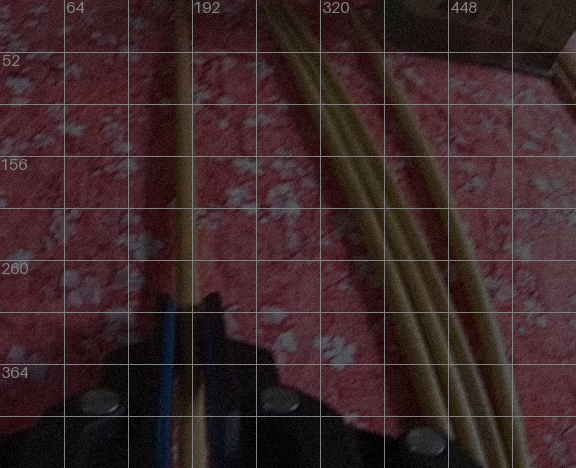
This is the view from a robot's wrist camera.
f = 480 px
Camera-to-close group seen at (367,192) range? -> Roughly 0.178 m
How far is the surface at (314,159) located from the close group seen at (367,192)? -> Roughly 0.026 m
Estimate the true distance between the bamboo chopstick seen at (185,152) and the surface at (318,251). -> Roughly 0.060 m
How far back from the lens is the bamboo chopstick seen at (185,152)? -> Roughly 0.167 m
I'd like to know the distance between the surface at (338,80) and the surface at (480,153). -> Roughly 0.077 m
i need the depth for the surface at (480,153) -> Roughly 0.214 m
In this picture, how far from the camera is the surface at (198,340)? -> Roughly 0.122 m
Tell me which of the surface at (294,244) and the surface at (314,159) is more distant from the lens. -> The surface at (314,159)
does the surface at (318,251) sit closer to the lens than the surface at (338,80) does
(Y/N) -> Y
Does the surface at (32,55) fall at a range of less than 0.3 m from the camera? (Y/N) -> Y
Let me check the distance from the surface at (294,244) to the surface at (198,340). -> Roughly 0.054 m
